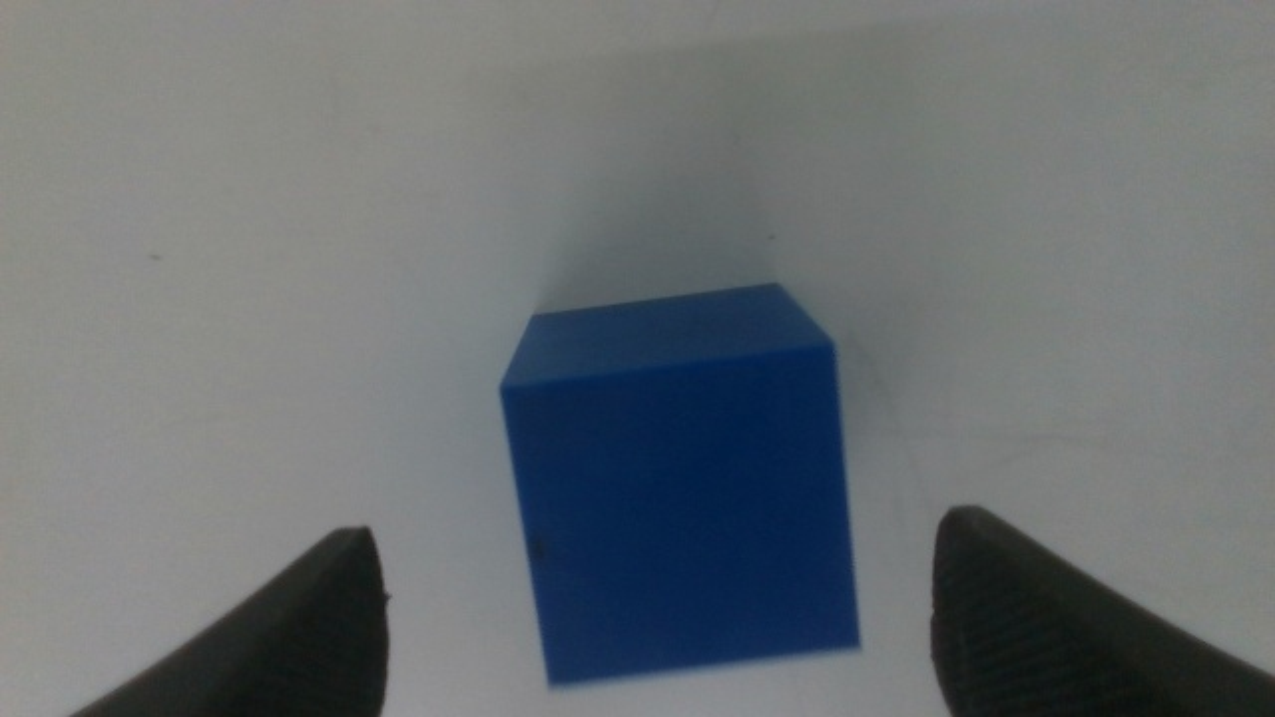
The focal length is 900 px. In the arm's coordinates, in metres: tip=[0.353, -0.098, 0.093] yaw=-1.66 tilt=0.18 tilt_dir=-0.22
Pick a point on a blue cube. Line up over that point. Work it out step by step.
Blue cube: at (682, 478)
Spot straight below the gripper: (668, 526)
Gap right in the picture ≈ 0.002 m
Gap up in the picture ≈ 0.008 m
Picture right, in the arm's axes = (cos(yaw), sin(yaw)) = (cos(-1.66), sin(-1.66)) = (-0.089, -0.996)
Picture up, in the arm's axes = (-sin(yaw), cos(yaw)) = (0.996, -0.089)
Move = gap right × picture right + gap up × picture up = 0.002 × (-0.089, -0.996) + 0.008 × (0.996, -0.089) = (0.008, -0.003) m
New position = tip + move = (0.353, -0.098) + (0.008, -0.003) = (0.361, -0.101) m
Distance to move = √(0.008² + (-0.003)²) = 0.009 m
Lined up before the move (within 0.02 m)? 0.009 < 0.02, so yes
